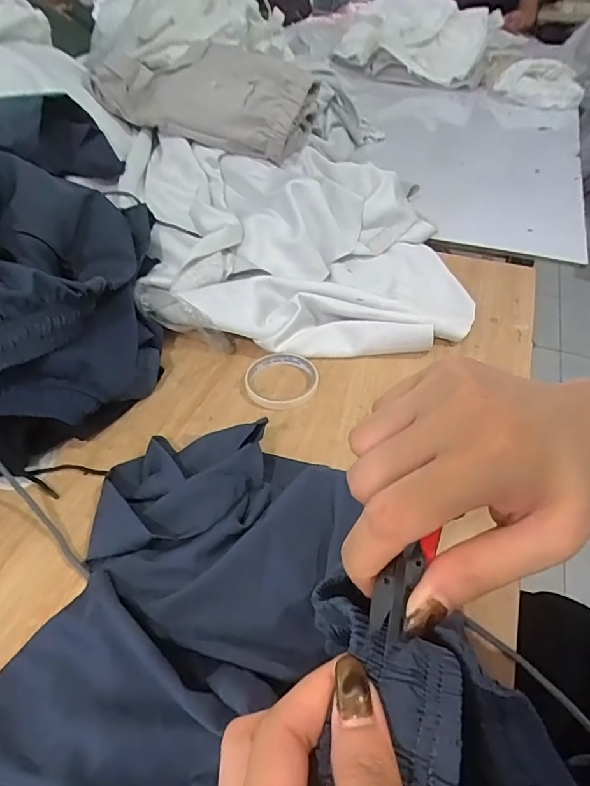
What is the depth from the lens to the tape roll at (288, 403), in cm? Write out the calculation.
Opposite edges: (243, 381), (319, 381)
Actual span across the view: about 9.2 cm
Span in the image = 319 - 243 = 76 px
Focal length: about 480 px
Depth = focal length * actual span / span in the image = 480 * 9.2 / 76 = 58.1 cm
